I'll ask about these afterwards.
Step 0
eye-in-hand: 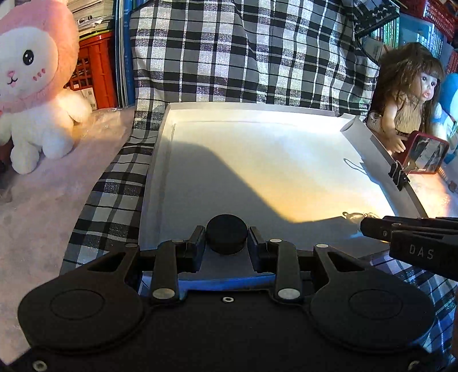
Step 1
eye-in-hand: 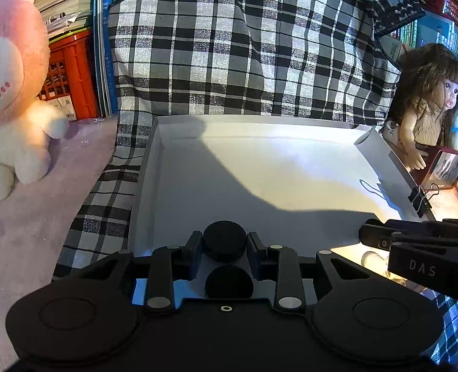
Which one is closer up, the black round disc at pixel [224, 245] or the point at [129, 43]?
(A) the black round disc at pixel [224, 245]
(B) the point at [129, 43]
(A) the black round disc at pixel [224, 245]
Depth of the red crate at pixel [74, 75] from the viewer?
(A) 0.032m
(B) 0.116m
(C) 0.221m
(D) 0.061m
(C) 0.221m
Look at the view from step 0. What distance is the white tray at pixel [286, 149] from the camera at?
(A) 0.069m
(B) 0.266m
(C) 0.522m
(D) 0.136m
(B) 0.266m
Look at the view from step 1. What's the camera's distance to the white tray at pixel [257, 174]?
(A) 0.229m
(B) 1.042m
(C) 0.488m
(A) 0.229m
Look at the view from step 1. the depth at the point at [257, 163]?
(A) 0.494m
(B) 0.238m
(B) 0.238m
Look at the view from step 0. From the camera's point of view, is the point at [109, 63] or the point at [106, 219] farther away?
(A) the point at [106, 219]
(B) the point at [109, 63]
(B) the point at [109, 63]
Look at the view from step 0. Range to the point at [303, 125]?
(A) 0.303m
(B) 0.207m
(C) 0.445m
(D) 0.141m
(A) 0.303m
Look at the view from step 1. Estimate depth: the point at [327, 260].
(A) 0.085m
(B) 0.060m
(A) 0.085m
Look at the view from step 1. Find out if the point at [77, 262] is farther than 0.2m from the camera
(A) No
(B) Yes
(A) No
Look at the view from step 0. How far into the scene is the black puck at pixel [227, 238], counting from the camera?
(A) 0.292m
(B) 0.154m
(B) 0.154m
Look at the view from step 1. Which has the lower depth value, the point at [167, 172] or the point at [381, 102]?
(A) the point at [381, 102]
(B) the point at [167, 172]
(B) the point at [167, 172]
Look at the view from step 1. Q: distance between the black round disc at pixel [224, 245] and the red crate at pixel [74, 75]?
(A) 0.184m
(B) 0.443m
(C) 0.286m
(C) 0.286m
